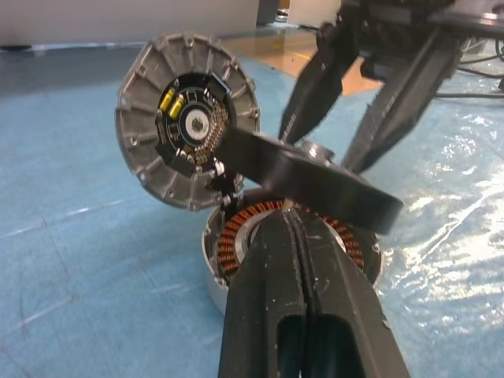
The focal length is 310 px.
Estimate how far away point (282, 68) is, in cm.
51.9
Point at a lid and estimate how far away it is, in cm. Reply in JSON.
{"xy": [186, 90], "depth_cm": 16.0}
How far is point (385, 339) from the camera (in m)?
0.057
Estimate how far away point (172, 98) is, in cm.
15.4
